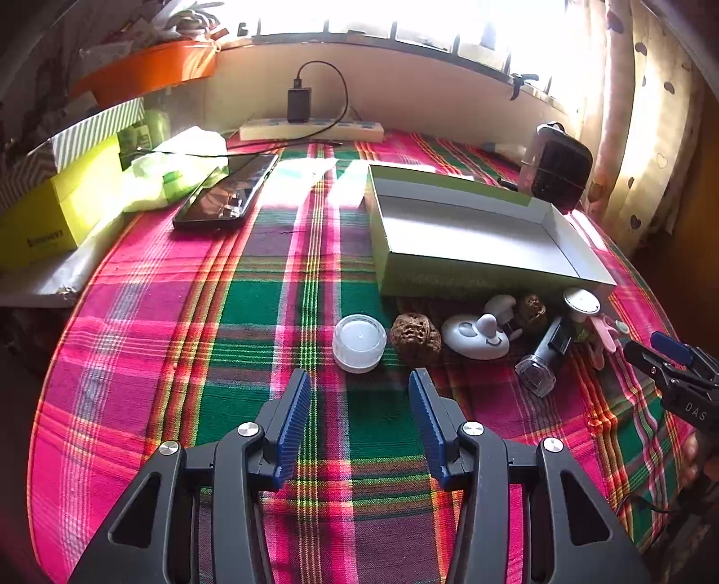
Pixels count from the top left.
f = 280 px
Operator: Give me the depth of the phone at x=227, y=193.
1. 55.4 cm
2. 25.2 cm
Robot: 2
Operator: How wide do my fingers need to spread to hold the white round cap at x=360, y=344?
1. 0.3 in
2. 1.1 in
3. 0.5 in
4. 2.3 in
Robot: 2
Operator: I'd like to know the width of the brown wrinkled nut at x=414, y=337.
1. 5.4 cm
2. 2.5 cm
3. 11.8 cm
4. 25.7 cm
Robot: 2
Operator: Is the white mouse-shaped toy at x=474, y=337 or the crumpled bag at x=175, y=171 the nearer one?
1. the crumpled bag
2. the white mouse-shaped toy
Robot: 2
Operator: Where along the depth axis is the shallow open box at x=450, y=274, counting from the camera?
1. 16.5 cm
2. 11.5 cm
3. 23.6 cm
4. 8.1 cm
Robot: 1
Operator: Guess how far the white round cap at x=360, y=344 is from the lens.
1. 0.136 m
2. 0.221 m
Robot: 1
